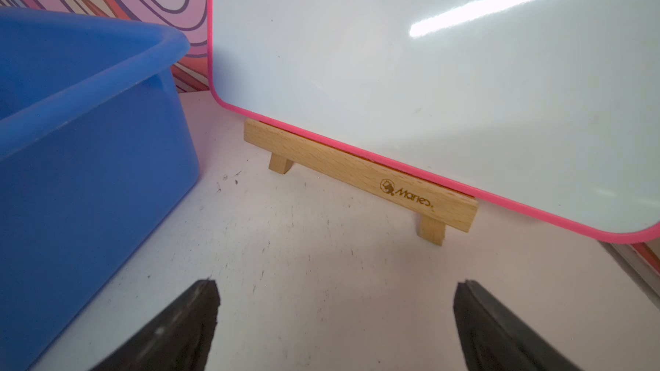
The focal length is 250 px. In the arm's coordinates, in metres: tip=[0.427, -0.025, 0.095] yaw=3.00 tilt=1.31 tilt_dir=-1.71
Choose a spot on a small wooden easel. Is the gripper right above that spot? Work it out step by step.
Small wooden easel: pixel (363, 171)
Going straight down, the gripper lands at: (343, 354)
Offset right in the image ≈ 0.014 m
Offset up in the image ≈ 0.091 m
Image right, in the arm's axes = (cos(yaw), sin(yaw)) = (cos(3.00), sin(3.00)) = (-0.990, 0.141)
Image up, in the arm's axes = (-sin(yaw), cos(yaw)) = (-0.141, -0.990)
Move = offset right × image right + offset up × image up = 0.014 × (-0.990, 0.141) + 0.091 × (-0.141, -0.990) = (-0.027, -0.088) m
Goal = tip + move = (0.427, -0.025) + (-0.027, -0.088) = (0.400, -0.113) m
Distance to move = √((-0.027)² + (-0.088)²) = 0.092 m
Lined up (within 0.02 m)? 0.092 ≥ 0.02, so no
